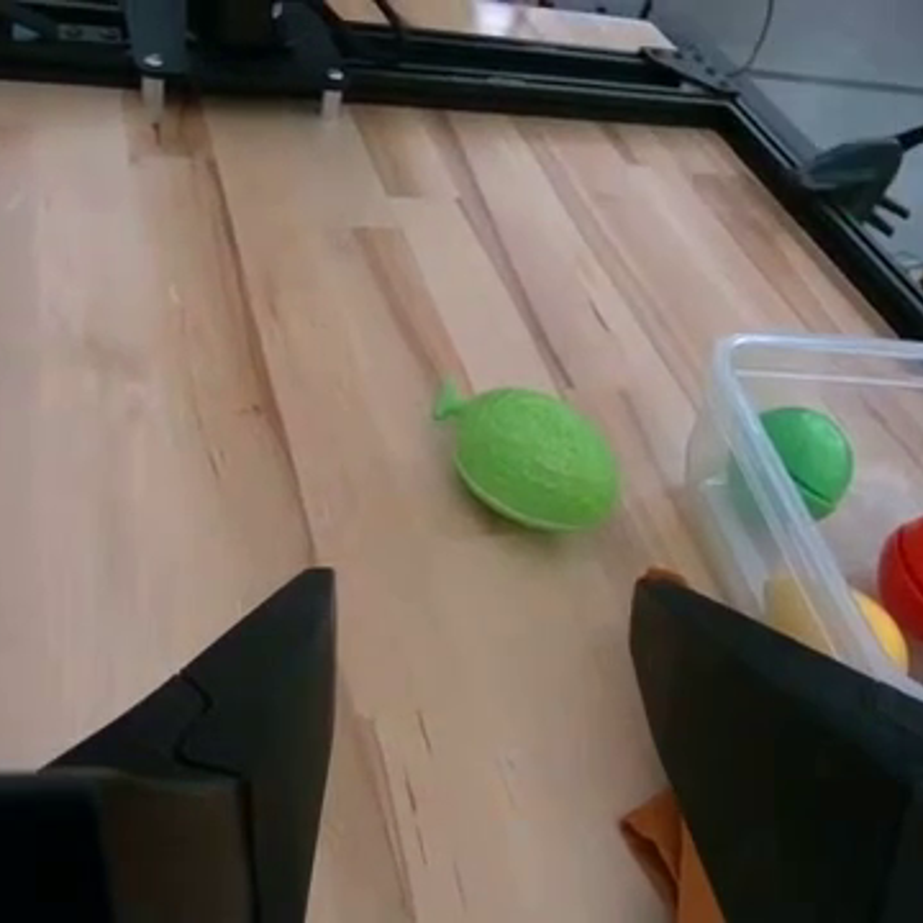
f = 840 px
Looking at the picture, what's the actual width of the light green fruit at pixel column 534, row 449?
Roughly 6.3 cm.

